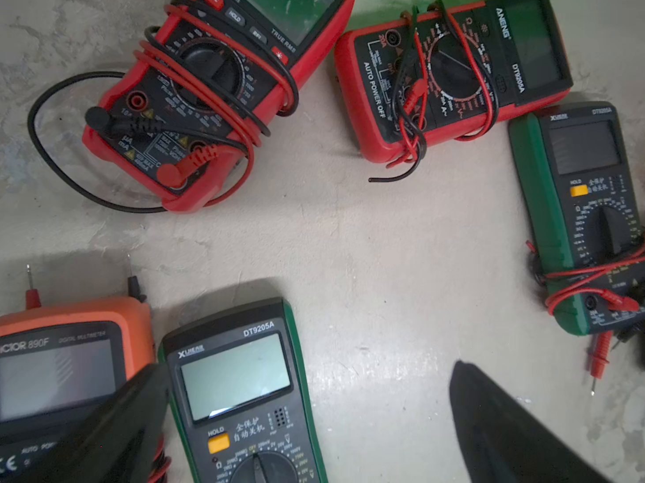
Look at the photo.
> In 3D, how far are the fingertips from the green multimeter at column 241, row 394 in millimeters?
115mm
